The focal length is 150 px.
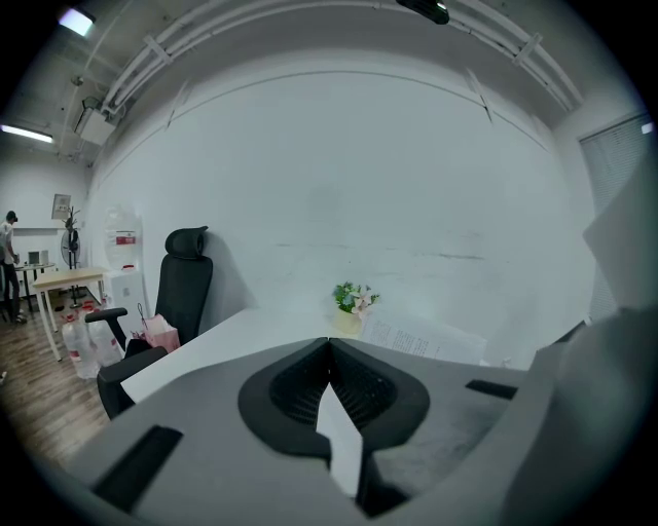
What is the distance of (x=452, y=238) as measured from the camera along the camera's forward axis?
604 mm

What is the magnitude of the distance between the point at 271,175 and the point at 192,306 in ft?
2.316

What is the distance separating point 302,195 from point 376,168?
35.5 centimetres

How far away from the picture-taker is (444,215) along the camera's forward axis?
23.68 inches

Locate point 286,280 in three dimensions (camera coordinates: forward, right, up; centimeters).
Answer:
(69.0, -18.7, -8.3)

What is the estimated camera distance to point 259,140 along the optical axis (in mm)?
657

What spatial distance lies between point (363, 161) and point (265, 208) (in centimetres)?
49.7

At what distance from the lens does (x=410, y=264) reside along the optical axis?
63.3cm

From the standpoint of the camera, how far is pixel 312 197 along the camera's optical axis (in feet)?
2.144

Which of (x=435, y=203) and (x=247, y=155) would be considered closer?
(x=435, y=203)

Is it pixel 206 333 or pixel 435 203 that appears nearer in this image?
pixel 206 333

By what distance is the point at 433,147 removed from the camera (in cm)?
58.0

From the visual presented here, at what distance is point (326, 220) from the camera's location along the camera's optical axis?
0.655 metres

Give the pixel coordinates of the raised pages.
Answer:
[424,336]

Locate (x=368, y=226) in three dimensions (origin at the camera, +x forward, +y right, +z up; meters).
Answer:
(0.640, 0.175, 0.155)

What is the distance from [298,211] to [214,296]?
2.148 feet

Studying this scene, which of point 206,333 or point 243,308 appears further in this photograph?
point 243,308

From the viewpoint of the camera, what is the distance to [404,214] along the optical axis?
62.1cm
